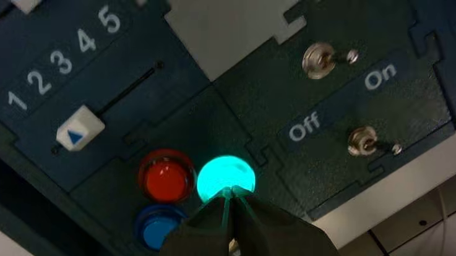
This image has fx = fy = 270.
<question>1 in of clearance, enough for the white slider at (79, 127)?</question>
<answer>yes</answer>
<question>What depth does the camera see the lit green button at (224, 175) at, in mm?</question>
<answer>about 147 mm</answer>
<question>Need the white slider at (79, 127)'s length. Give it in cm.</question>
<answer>about 2.0 cm</answer>
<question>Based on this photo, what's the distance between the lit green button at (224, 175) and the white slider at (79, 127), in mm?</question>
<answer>about 76 mm</answer>
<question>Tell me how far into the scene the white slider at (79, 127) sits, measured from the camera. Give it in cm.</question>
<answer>about 12.3 cm</answer>
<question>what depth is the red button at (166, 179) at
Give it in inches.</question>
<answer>about 5.6 in</answer>
